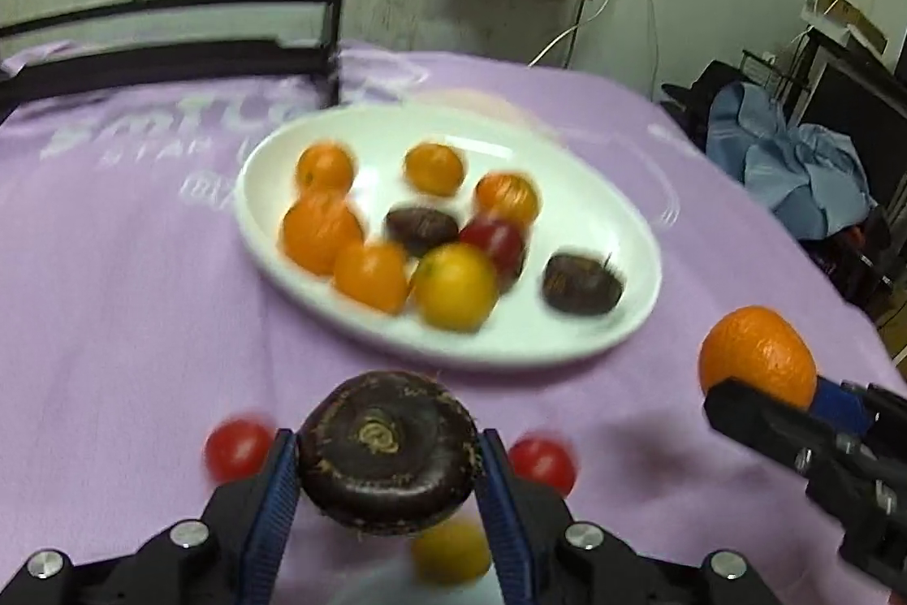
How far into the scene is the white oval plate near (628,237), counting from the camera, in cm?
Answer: 29.6 cm
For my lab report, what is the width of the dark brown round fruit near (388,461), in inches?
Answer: 1.6 in
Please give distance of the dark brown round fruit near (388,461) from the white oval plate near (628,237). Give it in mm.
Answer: 262 mm
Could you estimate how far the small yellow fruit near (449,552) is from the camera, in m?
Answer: 0.152 m
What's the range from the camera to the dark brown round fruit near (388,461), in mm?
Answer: 105 mm
